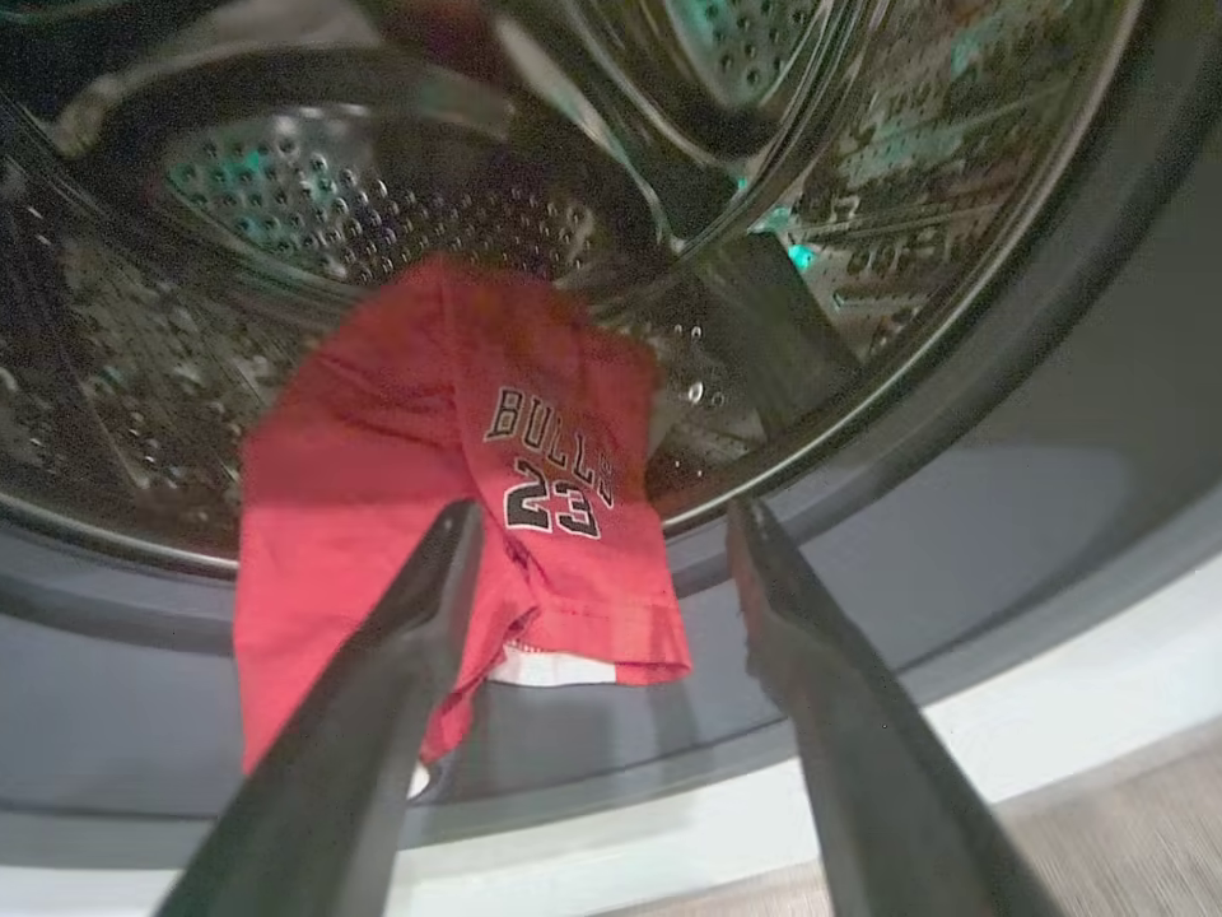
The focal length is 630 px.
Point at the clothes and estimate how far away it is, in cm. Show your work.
Location: (385, 446)
Edge pixels: (241, 523), (647, 495)
Size in pixels = √((647 − 241)² + (523 − 495)²) = 407 px
Real size ≈ 13.2 cm
Depth = focal length × real size ÷ size in pixels = 630 × 13.2 ÷ 407 = 20.4 cm
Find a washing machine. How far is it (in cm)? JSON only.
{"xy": [1212, 585], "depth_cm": 16.3}
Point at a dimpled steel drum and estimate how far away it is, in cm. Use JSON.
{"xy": [385, 217], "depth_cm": 41.4}
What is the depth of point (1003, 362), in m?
0.157
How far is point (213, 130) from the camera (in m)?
0.353
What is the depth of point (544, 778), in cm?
18.9
